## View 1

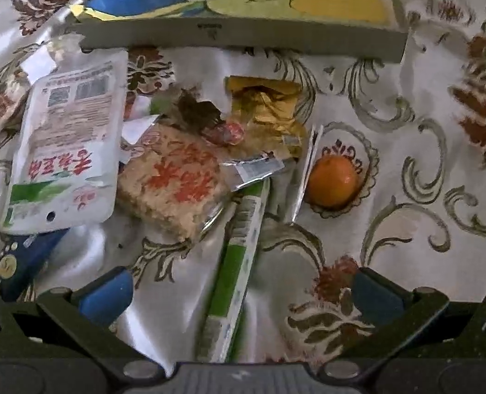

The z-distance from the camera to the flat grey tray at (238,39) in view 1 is 30.3 centimeters.
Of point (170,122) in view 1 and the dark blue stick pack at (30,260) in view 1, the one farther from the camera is point (170,122) in view 1.
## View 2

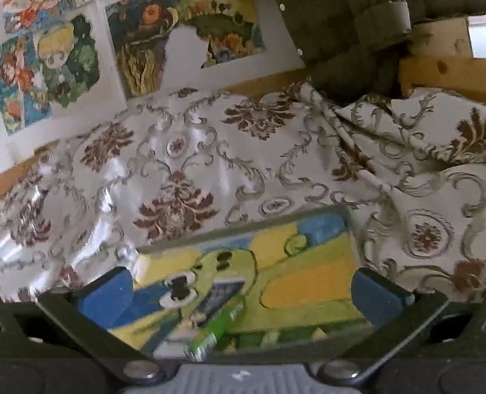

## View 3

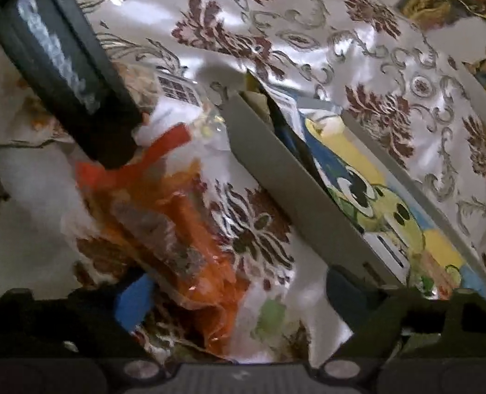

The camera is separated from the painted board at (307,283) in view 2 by 38.8 centimeters.
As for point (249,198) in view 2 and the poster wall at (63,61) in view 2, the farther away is the poster wall at (63,61) in view 2.
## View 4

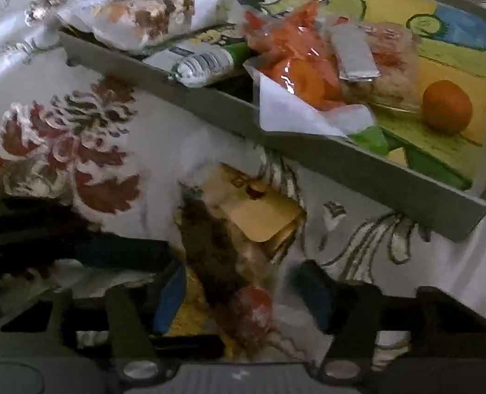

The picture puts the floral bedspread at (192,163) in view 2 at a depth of 72.6 centimeters.
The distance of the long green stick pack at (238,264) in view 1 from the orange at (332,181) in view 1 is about 7.8 centimeters.
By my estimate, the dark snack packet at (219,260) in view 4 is 16.3 centimeters from the camera.
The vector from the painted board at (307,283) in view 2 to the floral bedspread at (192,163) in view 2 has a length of 42.2 centimeters.
